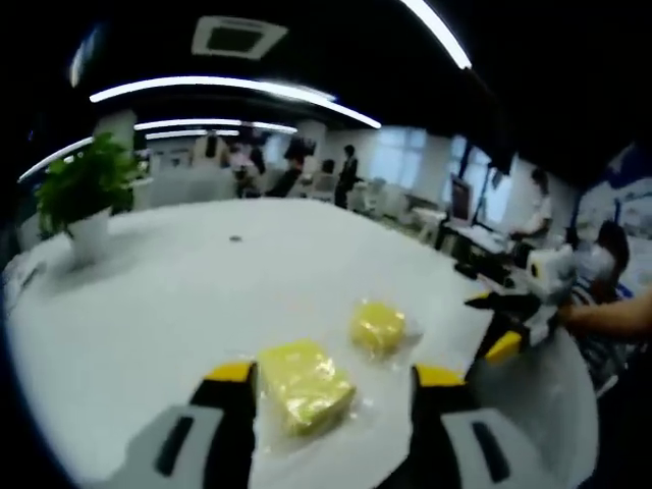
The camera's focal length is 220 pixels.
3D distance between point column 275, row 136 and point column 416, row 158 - 3.6 m.
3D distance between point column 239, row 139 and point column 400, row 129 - 3.8 m.
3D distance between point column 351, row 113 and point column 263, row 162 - 3.0 m.
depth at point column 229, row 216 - 0.7 m.
